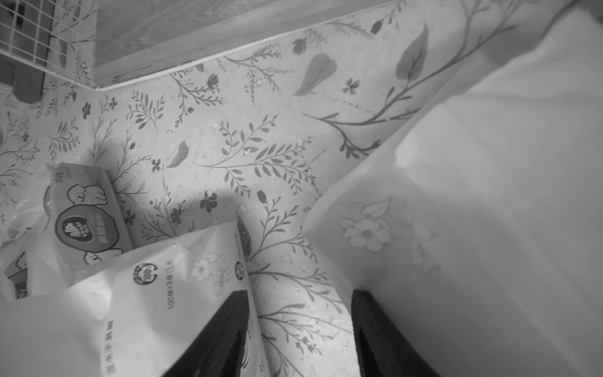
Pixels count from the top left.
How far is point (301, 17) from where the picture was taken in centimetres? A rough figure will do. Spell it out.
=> Fifteen centimetres
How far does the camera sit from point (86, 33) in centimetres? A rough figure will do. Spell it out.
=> Twenty-five centimetres
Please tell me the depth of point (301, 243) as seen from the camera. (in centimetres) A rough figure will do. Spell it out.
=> Fourteen centimetres
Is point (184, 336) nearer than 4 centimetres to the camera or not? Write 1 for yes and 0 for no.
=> 0
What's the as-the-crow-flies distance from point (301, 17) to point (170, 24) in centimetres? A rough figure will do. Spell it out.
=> Twelve centimetres
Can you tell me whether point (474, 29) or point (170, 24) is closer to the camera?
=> Point (474, 29)
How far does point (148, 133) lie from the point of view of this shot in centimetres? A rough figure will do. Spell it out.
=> Twenty centimetres
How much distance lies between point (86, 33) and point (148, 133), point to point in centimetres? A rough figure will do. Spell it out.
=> Eighteen centimetres
